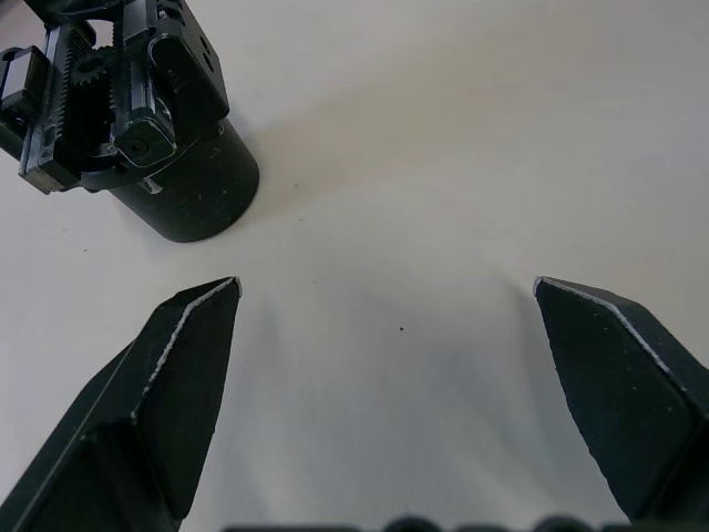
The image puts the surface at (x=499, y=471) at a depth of 0.101 m.
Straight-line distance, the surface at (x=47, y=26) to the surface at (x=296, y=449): 0.141 m.
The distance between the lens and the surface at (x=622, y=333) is 0.071 m.
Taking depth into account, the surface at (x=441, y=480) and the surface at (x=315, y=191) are 0.105 m apart.
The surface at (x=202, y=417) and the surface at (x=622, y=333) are 0.073 m apart.
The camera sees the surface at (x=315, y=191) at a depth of 0.164 m.
